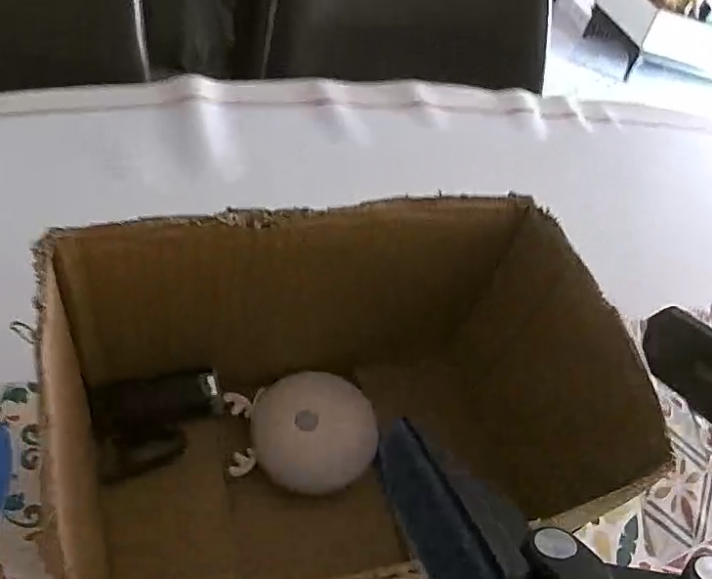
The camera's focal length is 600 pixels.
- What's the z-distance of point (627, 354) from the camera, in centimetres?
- roughly 24.7 centimetres
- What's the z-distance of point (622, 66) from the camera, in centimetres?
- roughly 245.8 centimetres
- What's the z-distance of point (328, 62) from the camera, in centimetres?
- roughly 71.8 centimetres
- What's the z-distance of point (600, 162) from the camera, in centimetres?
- roughly 60.5 centimetres
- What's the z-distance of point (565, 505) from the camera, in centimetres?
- roughly 28.6 centimetres
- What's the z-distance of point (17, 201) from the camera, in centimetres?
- roughly 39.5 centimetres
